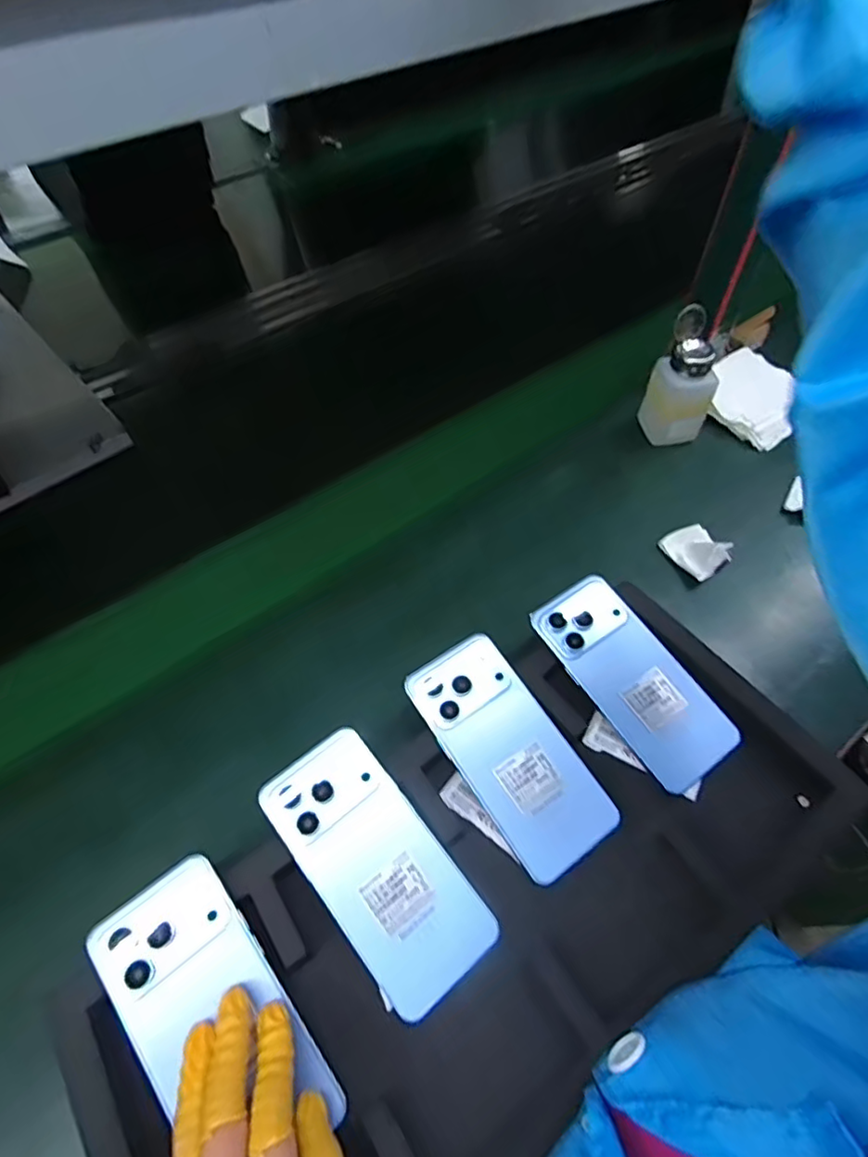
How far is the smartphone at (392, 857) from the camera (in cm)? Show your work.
Edges: (293, 763), (457, 983)
Real size across the line of sight ≈ 17.6 cm
Size in the image = √((457 − 293)² + (983 − 763)²) = 274 px
Focal length ≈ 580 px
Distance = focal length × real size ÷ size in the image = 580 × 17.6 ÷ 274 = 37.3 cm
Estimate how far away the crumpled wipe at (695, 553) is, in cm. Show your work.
Edges: (668, 533), (718, 571)
Real size across the line of sight ≈ 5.8 cm
Size in the image = √((718 − 668)² + (571 − 533)²) = 63 px
Distance = focal length × real size ÷ size in the image = 580 × 5.8 ÷ 63 = 53.4 cm
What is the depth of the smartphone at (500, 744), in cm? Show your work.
Edges: (437, 657), (582, 859)
Real size across the line of sight ≈ 17.6 cm
Size in the image = √((582 − 437)² + (859 − 657)²) = 249 px
Distance = focal length × real size ÷ size in the image = 580 × 17.6 ÷ 249 = 41.0 cm
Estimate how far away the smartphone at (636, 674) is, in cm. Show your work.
Edges: (558, 596), (713, 770)
Real size across the line of sight ≈ 17.8 cm
Size in the image = √((713 − 558)² + (770 − 596)²) = 233 px
Distance = focal length × real size ÷ size in the image = 580 × 17.8 ÷ 233 = 44.3 cm
